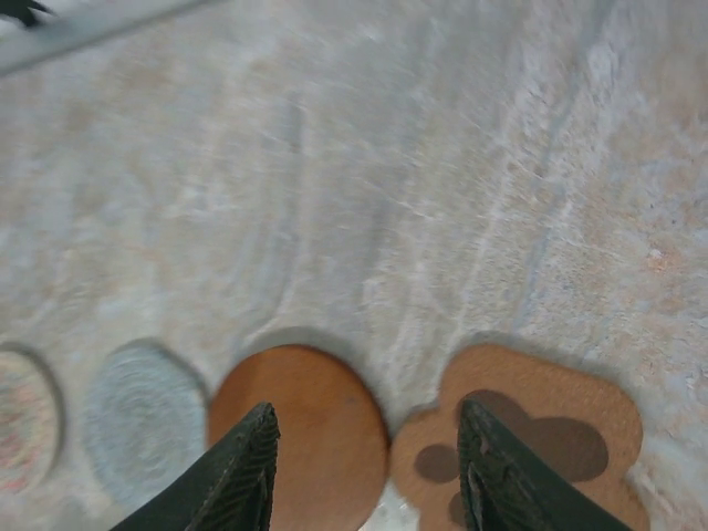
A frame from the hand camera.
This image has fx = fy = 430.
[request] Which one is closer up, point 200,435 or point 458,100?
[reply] point 458,100
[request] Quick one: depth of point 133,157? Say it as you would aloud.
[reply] eleven inches
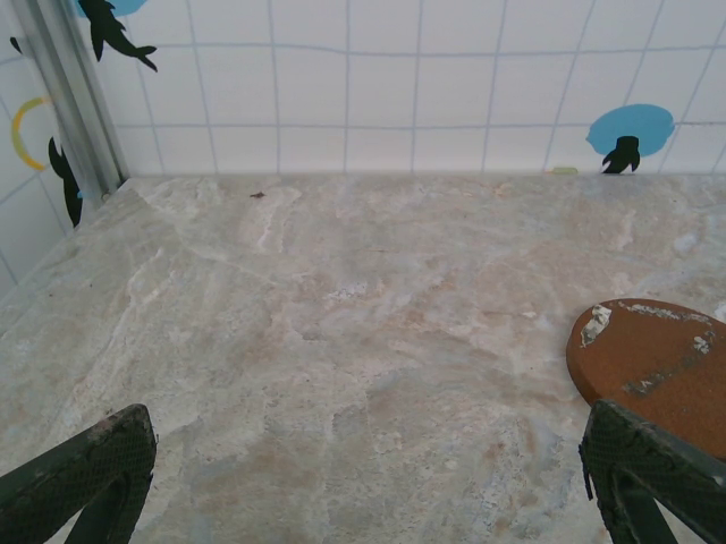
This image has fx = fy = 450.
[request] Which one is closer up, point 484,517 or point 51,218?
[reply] point 484,517
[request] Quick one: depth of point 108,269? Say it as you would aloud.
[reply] thirteen inches
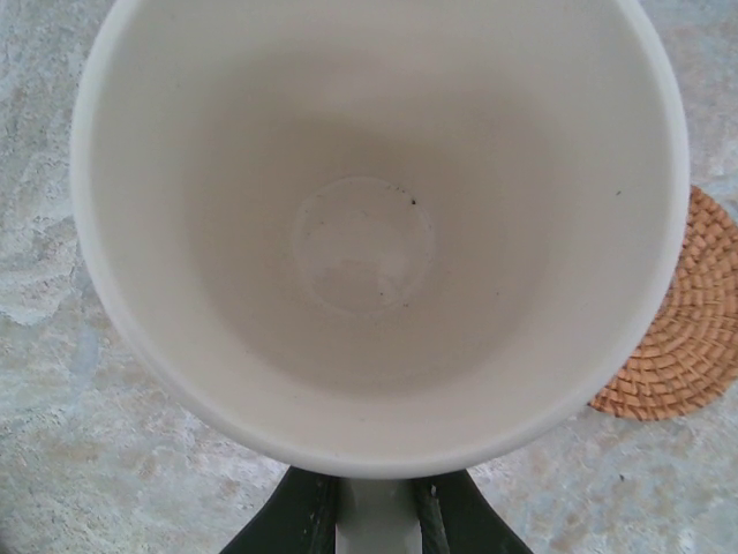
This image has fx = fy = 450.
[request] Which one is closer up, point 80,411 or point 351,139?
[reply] point 351,139
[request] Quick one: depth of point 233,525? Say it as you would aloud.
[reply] seven inches
